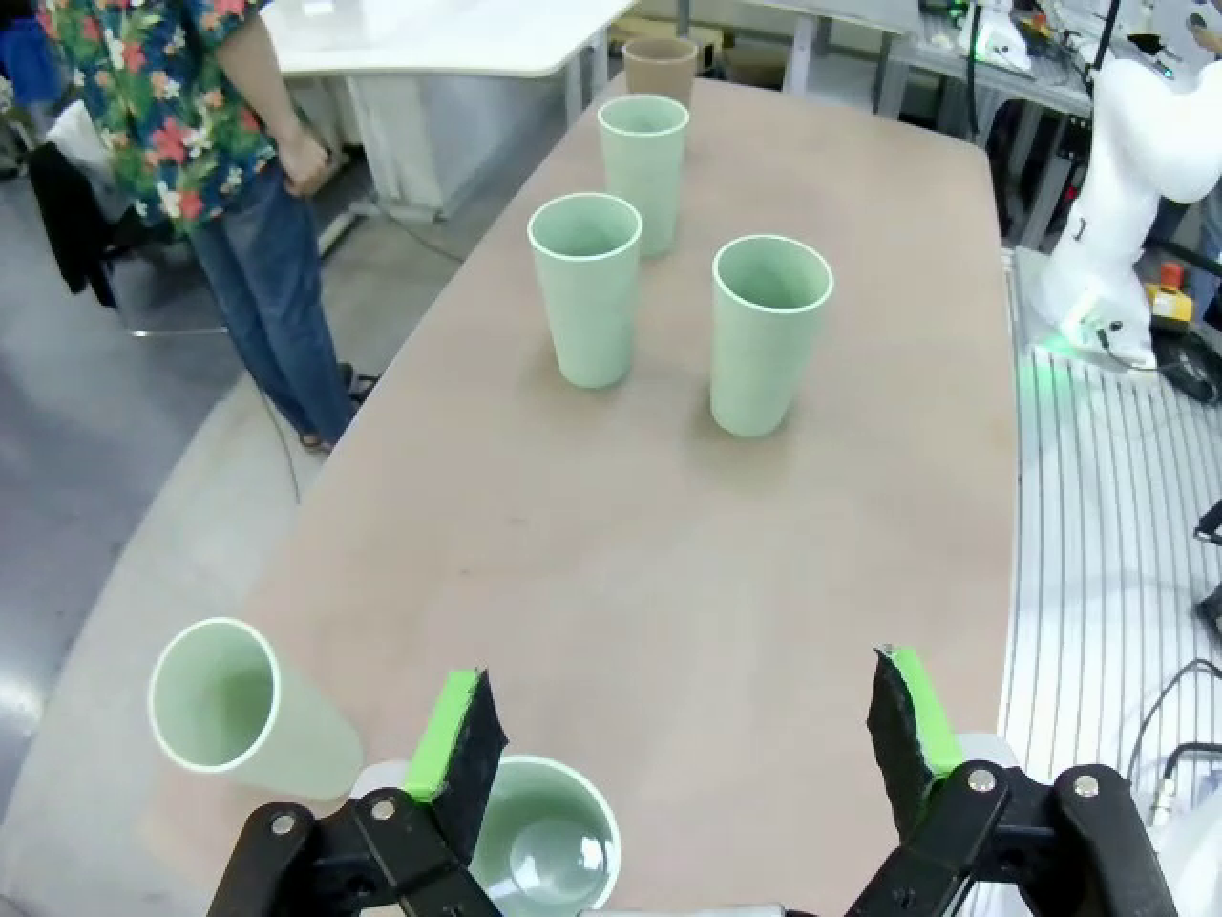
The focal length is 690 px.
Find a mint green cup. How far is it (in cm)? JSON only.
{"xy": [583, 234], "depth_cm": 56.6}
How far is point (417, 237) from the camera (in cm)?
225.2
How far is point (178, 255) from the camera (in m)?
2.29
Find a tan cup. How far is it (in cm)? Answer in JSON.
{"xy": [659, 65], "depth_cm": 70.1}
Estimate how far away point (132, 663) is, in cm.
140.5
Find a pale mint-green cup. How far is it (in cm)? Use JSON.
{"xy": [774, 285], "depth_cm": 53.8}
